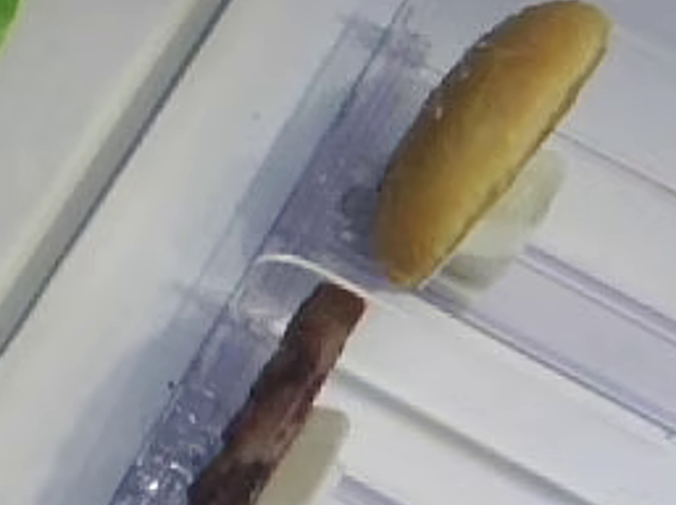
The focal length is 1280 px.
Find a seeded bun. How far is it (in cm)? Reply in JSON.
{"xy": [493, 109], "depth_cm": 32.9}
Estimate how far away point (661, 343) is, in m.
0.42
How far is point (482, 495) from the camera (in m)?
0.40
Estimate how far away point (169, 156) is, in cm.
42.5
